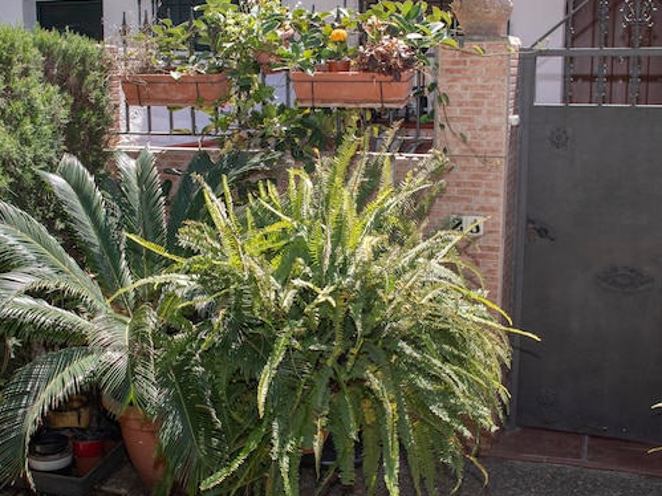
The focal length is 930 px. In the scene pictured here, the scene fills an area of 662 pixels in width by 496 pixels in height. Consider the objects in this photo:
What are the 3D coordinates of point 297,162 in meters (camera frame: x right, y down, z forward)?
(-0.22, -0.56, 6.11)

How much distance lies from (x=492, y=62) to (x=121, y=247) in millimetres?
2429

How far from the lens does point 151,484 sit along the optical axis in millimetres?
5158

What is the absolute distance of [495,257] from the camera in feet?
18.7

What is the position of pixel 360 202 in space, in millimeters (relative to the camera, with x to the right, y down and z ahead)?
(167, -263, 5359)

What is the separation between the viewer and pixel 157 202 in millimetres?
5595

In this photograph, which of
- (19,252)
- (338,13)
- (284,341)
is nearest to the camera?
(284,341)

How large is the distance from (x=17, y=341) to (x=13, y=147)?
3.71 ft

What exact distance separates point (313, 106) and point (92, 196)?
1479 millimetres

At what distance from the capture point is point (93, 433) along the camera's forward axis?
5.34 metres

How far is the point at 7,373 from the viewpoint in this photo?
5.47 metres

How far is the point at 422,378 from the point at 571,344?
2134 millimetres

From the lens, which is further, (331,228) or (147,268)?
(147,268)

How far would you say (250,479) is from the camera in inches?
177

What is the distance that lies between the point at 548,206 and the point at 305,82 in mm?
1756

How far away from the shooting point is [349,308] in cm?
431

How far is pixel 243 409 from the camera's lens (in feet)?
14.9

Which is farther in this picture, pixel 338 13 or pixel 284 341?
pixel 338 13

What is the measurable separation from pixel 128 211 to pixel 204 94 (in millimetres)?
1064

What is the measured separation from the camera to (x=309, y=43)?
5836 mm

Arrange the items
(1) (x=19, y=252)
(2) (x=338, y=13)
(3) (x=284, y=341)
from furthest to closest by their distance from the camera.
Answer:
(2) (x=338, y=13), (1) (x=19, y=252), (3) (x=284, y=341)

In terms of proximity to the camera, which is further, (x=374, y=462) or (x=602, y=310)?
(x=602, y=310)

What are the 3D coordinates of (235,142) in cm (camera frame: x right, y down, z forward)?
(-63, -70, 616)
